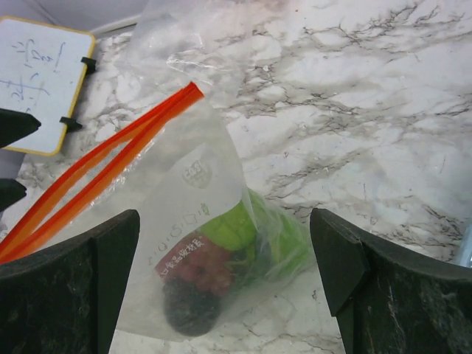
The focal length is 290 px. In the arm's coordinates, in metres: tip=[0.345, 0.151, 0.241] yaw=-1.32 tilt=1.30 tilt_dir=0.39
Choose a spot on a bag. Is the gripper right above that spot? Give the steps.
Bag: pixel (192, 186)
Going straight down, the gripper lands at: (314, 258)
Error right in the picture ≈ -0.042 m
Error up in the picture ≈ 0.033 m
Picture right, in the arm's axes = (cos(yaw), sin(yaw)) = (cos(-1.32), sin(-1.32)) = (0.248, -0.969)
Picture up, in the arm's axes = (-sin(yaw), cos(yaw)) = (0.969, 0.248)
Move = error right × picture right + error up × picture up = -0.042 × (0.248, -0.969) + 0.033 × (0.969, 0.248) = (0.022, 0.049) m
New position = tip + move = (0.345, 0.151) + (0.022, 0.049) = (0.367, 0.200) m
Length of the move = √(0.022² + 0.049²) = 0.054 m
Lined up (within 0.02 m)? 0.054 ≥ 0.02, so no
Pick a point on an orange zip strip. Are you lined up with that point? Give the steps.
Orange zip strip: pixel (22, 246)
Going straight down, the gripper lands at: (314, 258)
Error right in the picture ≈ -0.141 m
Error up in the picture ≈ -0.008 m, after correcting for the viewing angle (in raw pixels, the point is above the landing spot)
Picture right, in the arm's axes = (cos(yaw), sin(yaw)) = (cos(-1.32), sin(-1.32)) = (0.248, -0.969)
Picture up, in the arm's axes = (-sin(yaw), cos(yaw)) = (0.969, 0.248)
Move = error right × picture right + error up × picture up = -0.141 × (0.248, -0.969) + (-0.008) × (0.969, 0.248) = (-0.043, 0.135) m
New position = tip + move = (0.345, 0.151) + (-0.043, 0.135) = (0.302, 0.286) m
Length of the move = √((-0.043)² + 0.135²) = 0.142 m
Lined up (within 0.02 m)? 0.142 ≥ 0.02, so no
